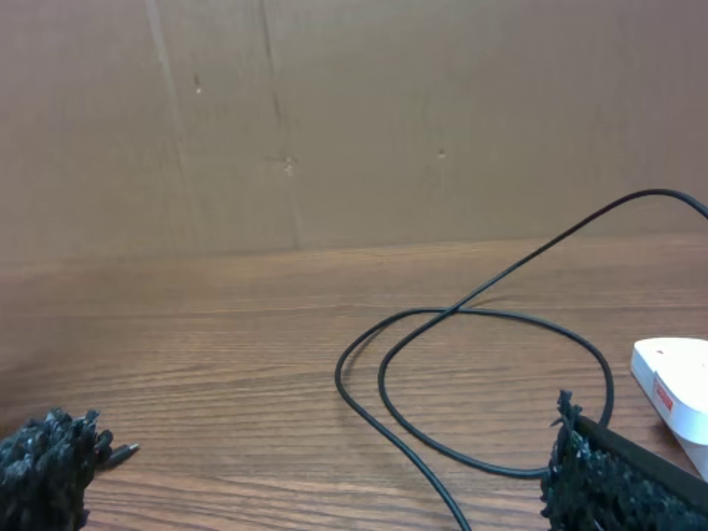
[INFO] camera range to the spot at (682, 105): 53.3 centimeters
[INFO] the spot at (205, 227) depth: 66.5 centimeters
[INFO] farther one between the spot at (553, 334) and the spot at (248, 292): The spot at (248, 292)
[INFO] distance between the spot at (682, 105) and the spot at (205, 227): 59.1 centimeters
[INFO] the spot at (182, 127) depth from viewpoint: 60.9 centimeters
[INFO] depth at the spot at (633, 345): 36.9 centimeters
[INFO] the spot at (455, 342) camera distance: 43.2 centimeters
[INFO] the spot at (182, 127) ↔ the spot at (455, 342) distance: 43.7 centimeters
